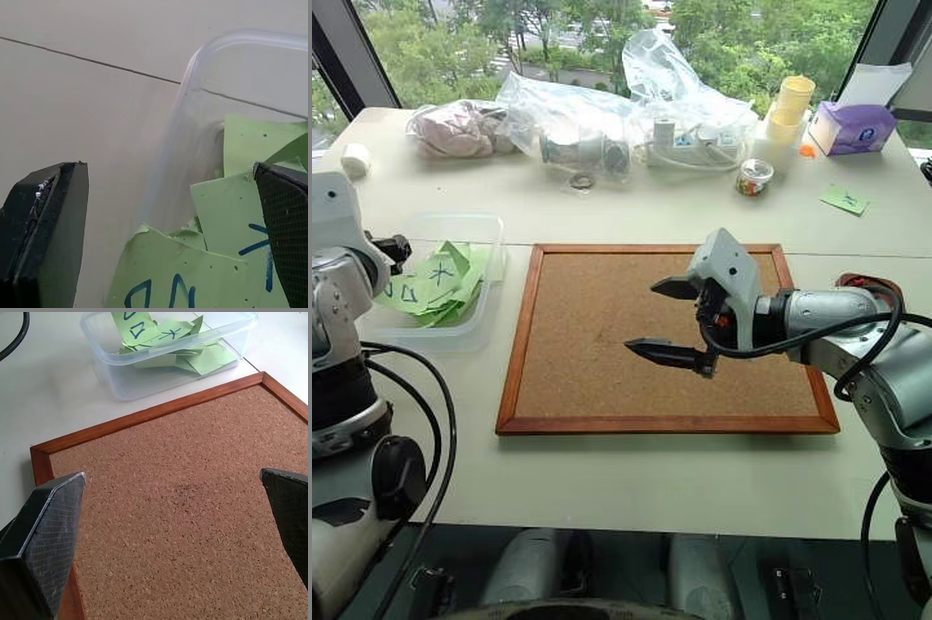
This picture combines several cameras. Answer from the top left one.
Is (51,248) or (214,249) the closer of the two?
(51,248)

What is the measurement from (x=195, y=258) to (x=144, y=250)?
22mm

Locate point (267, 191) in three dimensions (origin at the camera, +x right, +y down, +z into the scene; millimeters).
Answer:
(31, 10, 99)

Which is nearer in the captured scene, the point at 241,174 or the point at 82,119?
the point at 241,174

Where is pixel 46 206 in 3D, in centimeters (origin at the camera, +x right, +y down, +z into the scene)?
(-2.1, 1.0, 6.8)

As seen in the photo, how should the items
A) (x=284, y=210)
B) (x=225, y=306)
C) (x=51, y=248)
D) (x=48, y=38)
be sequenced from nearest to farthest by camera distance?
(x=51, y=248) → (x=284, y=210) → (x=225, y=306) → (x=48, y=38)

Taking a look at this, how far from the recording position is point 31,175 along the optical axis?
0.085 metres

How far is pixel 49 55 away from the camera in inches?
9.90

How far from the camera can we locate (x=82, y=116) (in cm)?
22.2

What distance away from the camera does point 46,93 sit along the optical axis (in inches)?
9.23

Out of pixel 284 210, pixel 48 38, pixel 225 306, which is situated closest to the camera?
pixel 284 210

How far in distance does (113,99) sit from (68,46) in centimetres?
6.1

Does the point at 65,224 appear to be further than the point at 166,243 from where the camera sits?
No

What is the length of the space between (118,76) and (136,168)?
7.3cm

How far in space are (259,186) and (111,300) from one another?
80 millimetres

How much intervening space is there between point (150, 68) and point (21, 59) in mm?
97

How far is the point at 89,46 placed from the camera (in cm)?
25.1

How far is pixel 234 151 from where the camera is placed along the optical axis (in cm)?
17.4

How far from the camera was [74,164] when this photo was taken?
0.286 feet

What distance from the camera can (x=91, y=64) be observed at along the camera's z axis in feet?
0.799

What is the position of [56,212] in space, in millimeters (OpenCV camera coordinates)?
(-19, 11, 67)

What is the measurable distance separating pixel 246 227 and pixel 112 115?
0.110 meters

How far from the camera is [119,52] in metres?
0.246
